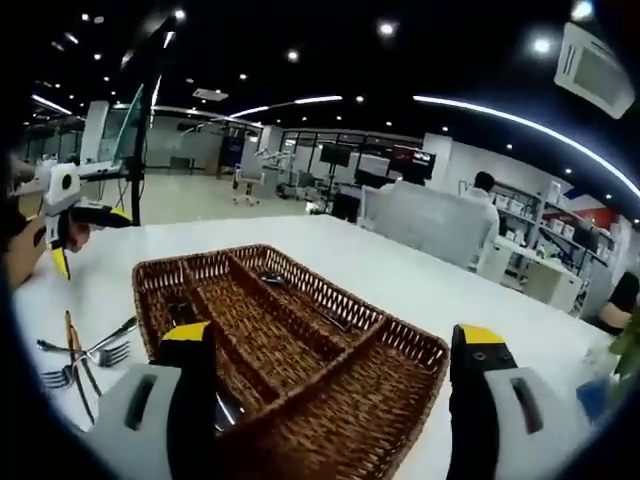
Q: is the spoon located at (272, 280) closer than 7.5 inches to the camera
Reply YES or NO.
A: NO
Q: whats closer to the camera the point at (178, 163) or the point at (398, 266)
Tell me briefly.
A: Should be the point at (398, 266).
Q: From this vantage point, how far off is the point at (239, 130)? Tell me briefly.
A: Maybe 198.8 inches.
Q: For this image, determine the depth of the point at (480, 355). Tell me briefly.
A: Looks like 2.5 inches.
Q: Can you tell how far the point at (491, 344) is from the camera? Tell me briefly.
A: 2.7 inches, roughly.
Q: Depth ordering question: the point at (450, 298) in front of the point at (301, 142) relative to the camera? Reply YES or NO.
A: YES
